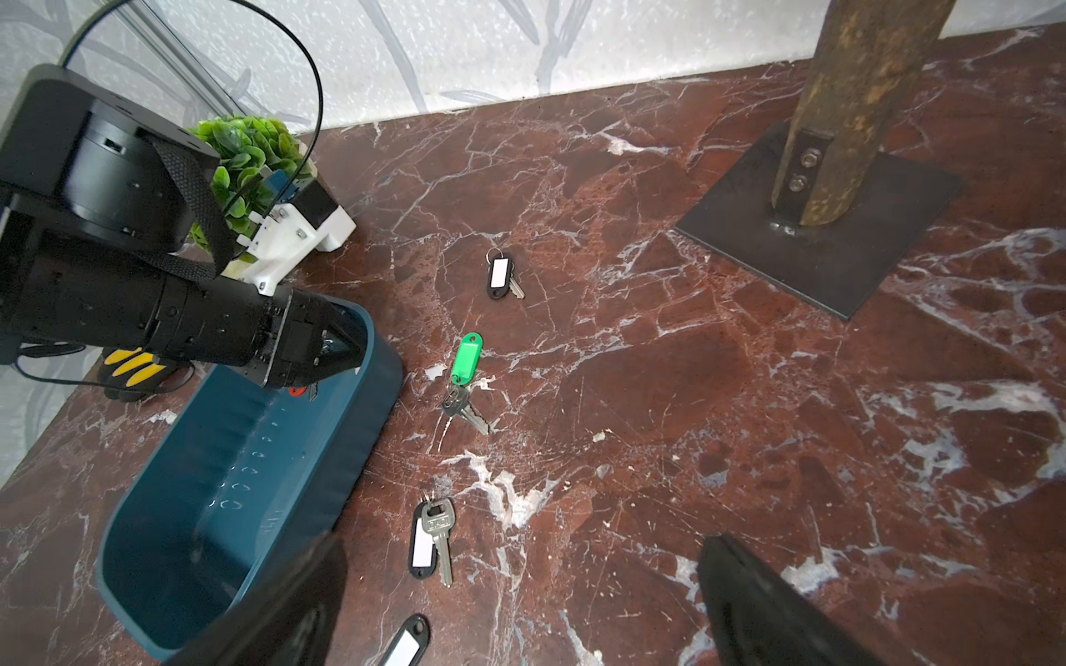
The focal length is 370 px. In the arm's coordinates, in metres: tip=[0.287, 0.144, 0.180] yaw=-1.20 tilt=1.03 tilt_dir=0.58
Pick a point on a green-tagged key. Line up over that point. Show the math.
Green-tagged key: pixel (464, 366)
Going straight down, the gripper lands at: (608, 564)
Offset right in the image ~ -0.110 m
Offset up in the image ~ 0.142 m
Image right, in the arm's axes = (cos(yaw), sin(yaw)) = (cos(-1.20), sin(-1.20)) = (0.362, -0.932)
Image up, in the arm's axes = (-sin(yaw), cos(yaw)) = (0.932, 0.362)
Move = offset right * image right + offset up * image up = -0.110 * (0.362, -0.932) + 0.142 * (0.932, 0.362) = (0.093, 0.154) m
Target = tip + move = (0.287, 0.144) + (0.093, 0.154) = (0.380, 0.298) m
Length of the move = sqrt(0.093**2 + 0.154**2) = 0.180 m
Already lined up (within 0.02 m)? 0.180 >= 0.02, so no
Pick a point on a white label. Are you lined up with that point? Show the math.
White label: pixel (497, 281)
Going straight down, the gripper lands at: (608, 564)
Offset right in the image ~ -0.082 m
Offset up in the image ~ 0.223 m
Image right, in the arm's axes = (cos(yaw), sin(yaw)) = (cos(-1.20), sin(-1.20)) = (0.362, -0.932)
Image up, in the arm's axes = (-sin(yaw), cos(yaw)) = (0.932, 0.362)
Move = offset right * image right + offset up * image up = -0.082 * (0.362, -0.932) + 0.223 * (0.932, 0.362) = (0.178, 0.157) m
Target = tip + move = (0.287, 0.144) + (0.178, 0.157) = (0.465, 0.301) m
Length of the move = sqrt(0.178**2 + 0.157**2) = 0.237 m
Lined up (within 0.02 m)? 0.237 >= 0.02, so no
